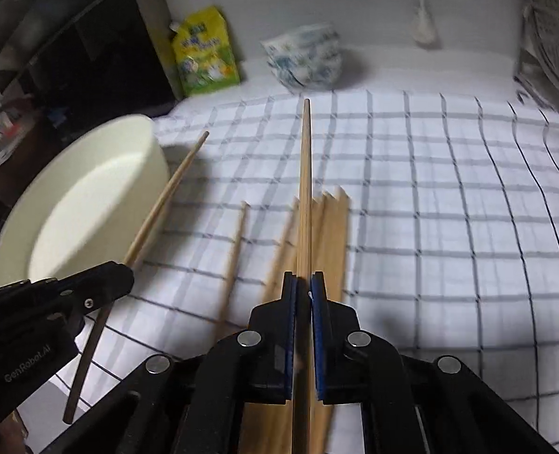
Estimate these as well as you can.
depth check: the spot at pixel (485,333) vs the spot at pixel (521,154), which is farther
spot at pixel (521,154)
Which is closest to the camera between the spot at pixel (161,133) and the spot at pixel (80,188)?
spot at pixel (80,188)
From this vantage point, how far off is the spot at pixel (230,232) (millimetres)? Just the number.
271
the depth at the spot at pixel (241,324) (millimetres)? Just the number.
209
